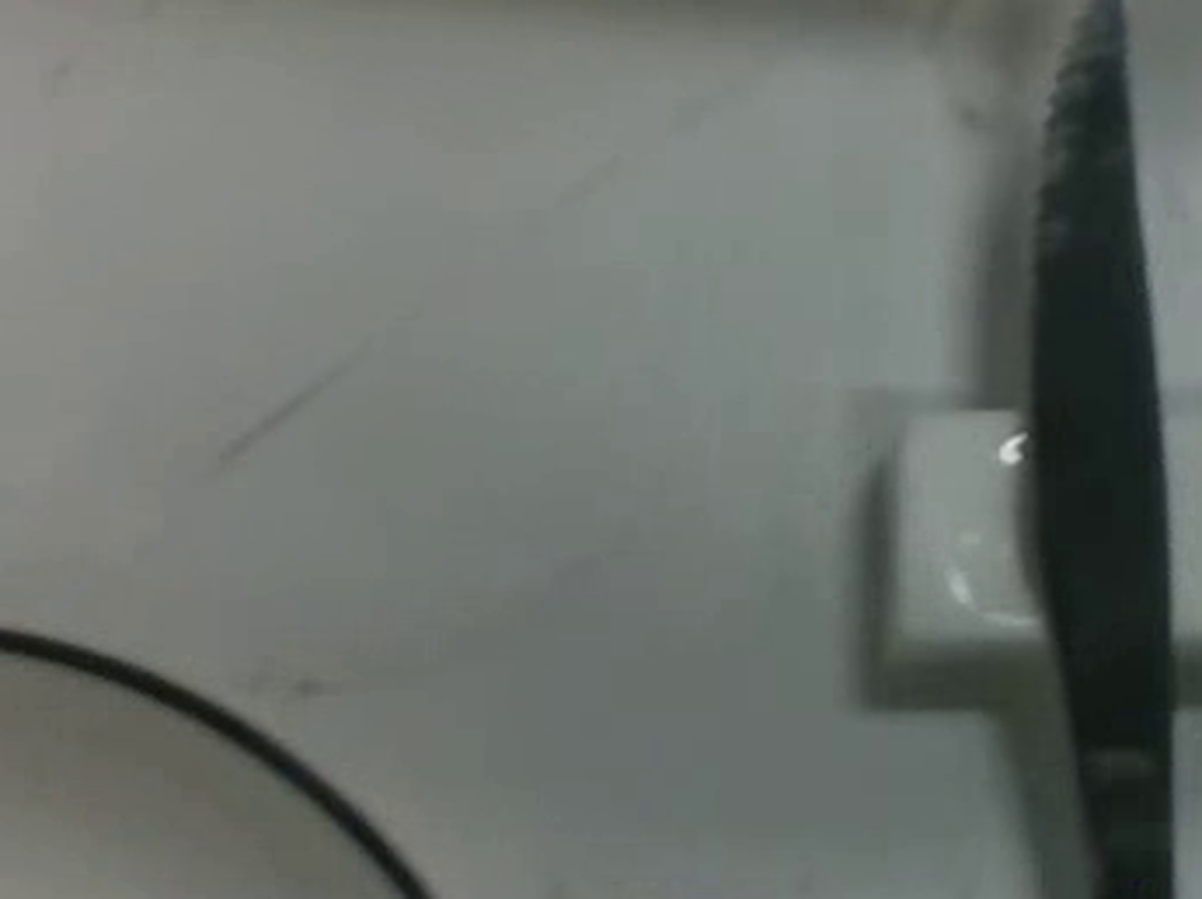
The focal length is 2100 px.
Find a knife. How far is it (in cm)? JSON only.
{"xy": [1092, 423], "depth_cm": 27.0}
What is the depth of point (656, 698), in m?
0.28
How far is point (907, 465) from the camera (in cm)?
27.0
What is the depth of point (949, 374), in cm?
29.2
